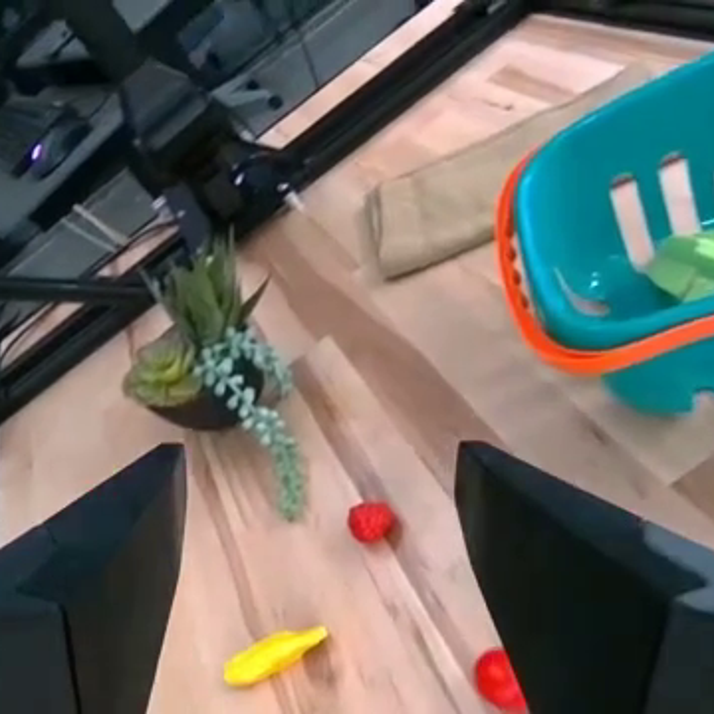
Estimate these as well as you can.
In which horizontal direction in the image should the gripper be moved to increase its clearance from the small red berry at (371, 518)? Answer: left
Does the small red berry at (371, 518) appear to the left or to the right of the red tomato at (490, 671) in the frame? Answer: left
To bring the small red berry at (371, 518) over to the red tomato at (490, 671), does the robot need to move it down or up in the image? Answer: down
